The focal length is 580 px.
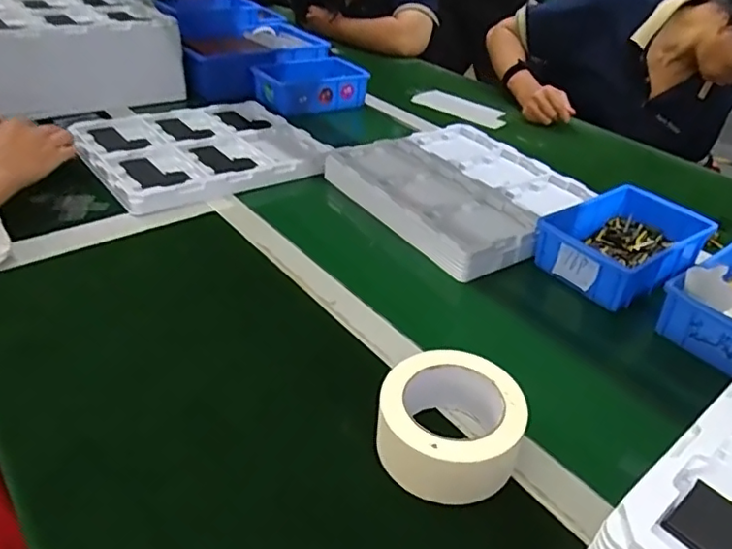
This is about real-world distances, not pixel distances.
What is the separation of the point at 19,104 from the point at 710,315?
1.068 meters

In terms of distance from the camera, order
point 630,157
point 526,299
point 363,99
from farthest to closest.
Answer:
1. point 363,99
2. point 630,157
3. point 526,299

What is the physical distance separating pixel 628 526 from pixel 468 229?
481 millimetres

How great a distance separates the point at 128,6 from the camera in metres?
1.167

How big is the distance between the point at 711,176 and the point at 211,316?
0.851m

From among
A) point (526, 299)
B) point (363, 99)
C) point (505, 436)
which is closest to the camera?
point (505, 436)

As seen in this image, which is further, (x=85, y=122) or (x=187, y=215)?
(x=85, y=122)

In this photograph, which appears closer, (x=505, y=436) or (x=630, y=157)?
(x=505, y=436)

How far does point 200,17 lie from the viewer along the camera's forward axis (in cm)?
127.8

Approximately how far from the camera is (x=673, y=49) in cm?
112.4

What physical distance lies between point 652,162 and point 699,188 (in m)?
0.099

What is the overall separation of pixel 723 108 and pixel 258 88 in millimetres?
978

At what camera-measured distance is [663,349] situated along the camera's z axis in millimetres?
616

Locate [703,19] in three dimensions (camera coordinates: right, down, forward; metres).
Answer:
(0.645, -0.487, 1.080)

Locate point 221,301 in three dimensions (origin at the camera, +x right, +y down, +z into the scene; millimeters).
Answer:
(-145, 27, 598)

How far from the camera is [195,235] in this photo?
706 millimetres

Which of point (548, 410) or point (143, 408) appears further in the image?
point (548, 410)

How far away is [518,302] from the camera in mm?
728

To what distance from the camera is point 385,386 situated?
44.7cm

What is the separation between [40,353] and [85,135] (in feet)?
1.540

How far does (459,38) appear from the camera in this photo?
2047 millimetres

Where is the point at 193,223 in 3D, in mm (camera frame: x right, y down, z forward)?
(-213, -63, 738)

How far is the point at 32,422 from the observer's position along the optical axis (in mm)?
469
